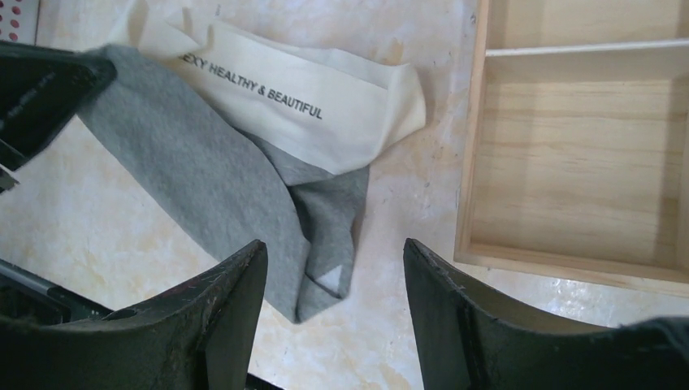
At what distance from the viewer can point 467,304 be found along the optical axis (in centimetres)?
8.1

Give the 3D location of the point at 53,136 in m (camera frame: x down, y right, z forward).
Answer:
(-0.038, -0.180, 0.214)

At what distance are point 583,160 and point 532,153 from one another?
2.8cm

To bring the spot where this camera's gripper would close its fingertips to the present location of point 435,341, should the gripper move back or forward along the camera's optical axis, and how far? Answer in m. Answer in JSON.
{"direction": "back", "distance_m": 0.050}

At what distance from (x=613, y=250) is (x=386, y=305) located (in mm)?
146

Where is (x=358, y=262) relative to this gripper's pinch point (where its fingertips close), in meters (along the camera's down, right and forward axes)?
(0.028, 0.014, 0.116)

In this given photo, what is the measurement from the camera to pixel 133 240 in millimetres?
357

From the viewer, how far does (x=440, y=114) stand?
243mm

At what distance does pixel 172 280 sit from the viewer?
337 millimetres

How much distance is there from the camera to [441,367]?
0.09 meters

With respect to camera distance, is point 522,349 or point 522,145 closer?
point 522,349

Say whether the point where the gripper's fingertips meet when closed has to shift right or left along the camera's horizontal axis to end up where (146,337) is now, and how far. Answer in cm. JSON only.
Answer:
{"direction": "left", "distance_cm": 2.8}

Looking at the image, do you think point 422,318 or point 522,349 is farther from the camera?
point 422,318

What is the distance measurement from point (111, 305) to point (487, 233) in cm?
38.0

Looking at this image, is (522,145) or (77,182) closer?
(522,145)

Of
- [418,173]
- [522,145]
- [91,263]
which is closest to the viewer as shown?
[522,145]

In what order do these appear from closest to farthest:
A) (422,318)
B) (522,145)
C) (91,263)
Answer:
(422,318), (522,145), (91,263)

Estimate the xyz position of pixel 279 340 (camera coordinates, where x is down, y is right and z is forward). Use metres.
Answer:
(0.119, -0.054, 0.291)

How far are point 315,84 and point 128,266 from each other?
27.1 centimetres

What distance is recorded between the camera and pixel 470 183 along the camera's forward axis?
0.623 ft

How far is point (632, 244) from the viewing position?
0.660 ft

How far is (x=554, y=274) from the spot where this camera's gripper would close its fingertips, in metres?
0.11

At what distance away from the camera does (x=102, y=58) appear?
0.23 meters

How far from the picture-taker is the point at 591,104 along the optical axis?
20.7cm

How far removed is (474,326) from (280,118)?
0.23 metres

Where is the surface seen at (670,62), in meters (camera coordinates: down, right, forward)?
(-0.067, 0.162, 0.173)

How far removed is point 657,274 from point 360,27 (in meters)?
0.24
